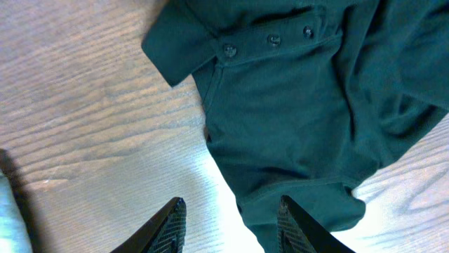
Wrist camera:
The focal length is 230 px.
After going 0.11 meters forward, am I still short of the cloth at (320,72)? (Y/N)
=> Y
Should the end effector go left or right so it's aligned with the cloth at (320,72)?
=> Pretty sure it's right.
